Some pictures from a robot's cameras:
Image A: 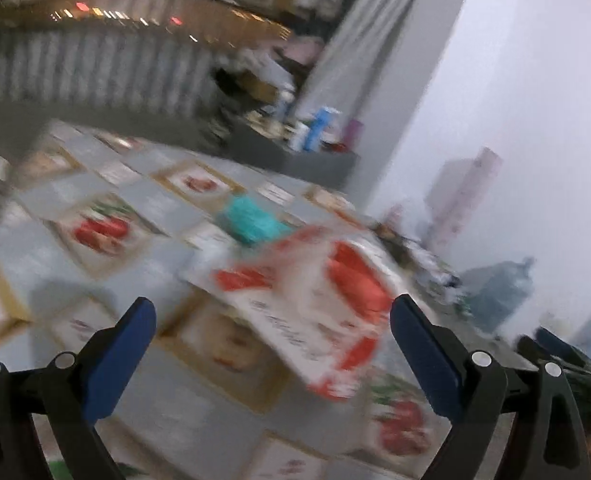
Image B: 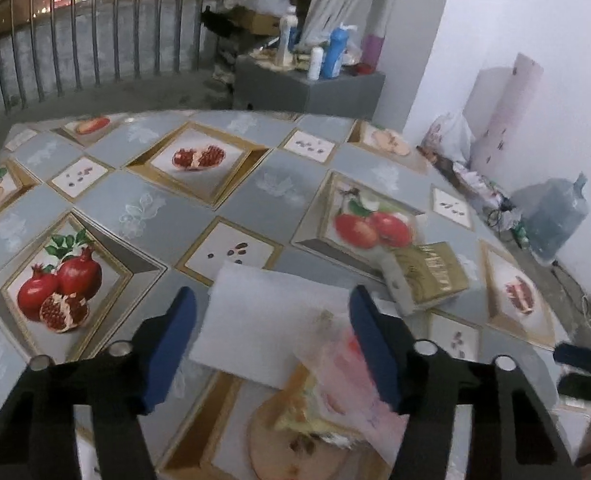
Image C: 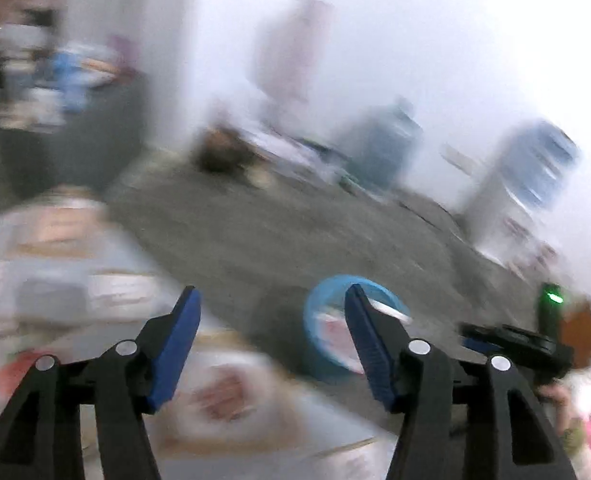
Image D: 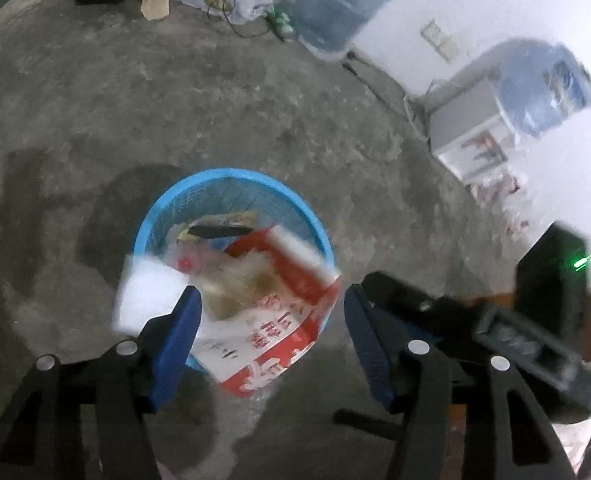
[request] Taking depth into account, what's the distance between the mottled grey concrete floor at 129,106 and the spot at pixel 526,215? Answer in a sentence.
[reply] The mottled grey concrete floor at 129,106 and the spot at pixel 526,215 sit about 1942 mm from each other.
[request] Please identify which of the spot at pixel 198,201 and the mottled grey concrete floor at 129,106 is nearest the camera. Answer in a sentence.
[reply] Of the spot at pixel 198,201 and the mottled grey concrete floor at 129,106, nearest the camera position is the spot at pixel 198,201.
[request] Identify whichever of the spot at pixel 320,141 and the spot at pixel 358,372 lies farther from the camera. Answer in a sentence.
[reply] Checking the spot at pixel 320,141 against the spot at pixel 358,372, the farther from the camera turns out to be the spot at pixel 320,141.
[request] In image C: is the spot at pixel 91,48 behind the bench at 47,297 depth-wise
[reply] Yes
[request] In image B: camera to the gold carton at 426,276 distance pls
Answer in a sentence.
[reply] The range from the camera to the gold carton at 426,276 is 227 mm.
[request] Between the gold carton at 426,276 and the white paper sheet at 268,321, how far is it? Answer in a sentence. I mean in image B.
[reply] Between the white paper sheet at 268,321 and the gold carton at 426,276, the distance is 133 mm.
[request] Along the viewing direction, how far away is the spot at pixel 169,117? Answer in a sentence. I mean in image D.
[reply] Seen from the camera, the spot at pixel 169,117 lies at a depth of 546 mm.
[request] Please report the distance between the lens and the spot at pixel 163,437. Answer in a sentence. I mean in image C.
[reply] From where the picture was taken, the spot at pixel 163,437 is about 193 mm away.
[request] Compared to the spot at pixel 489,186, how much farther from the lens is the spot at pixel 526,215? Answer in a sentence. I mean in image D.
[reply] Compared with the spot at pixel 489,186, the spot at pixel 526,215 is farther from the lens by 185 mm.
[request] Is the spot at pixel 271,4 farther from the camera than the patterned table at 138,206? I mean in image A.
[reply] Yes
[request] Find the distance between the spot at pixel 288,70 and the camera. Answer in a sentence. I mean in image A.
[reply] The camera sees the spot at pixel 288,70 at a depth of 1525 mm.
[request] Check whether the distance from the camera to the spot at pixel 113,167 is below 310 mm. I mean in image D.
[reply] No
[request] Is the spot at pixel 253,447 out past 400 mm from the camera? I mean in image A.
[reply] No
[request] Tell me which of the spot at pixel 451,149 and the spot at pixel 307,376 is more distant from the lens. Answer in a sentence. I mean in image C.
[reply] For the spot at pixel 451,149 versus the spot at pixel 307,376, the deeper object is the spot at pixel 451,149.
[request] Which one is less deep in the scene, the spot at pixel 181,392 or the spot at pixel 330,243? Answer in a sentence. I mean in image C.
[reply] Of the spot at pixel 181,392 and the spot at pixel 330,243, nearest the camera position is the spot at pixel 181,392.
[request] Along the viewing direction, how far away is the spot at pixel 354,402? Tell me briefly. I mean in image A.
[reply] The depth of the spot at pixel 354,402 is 274 mm.
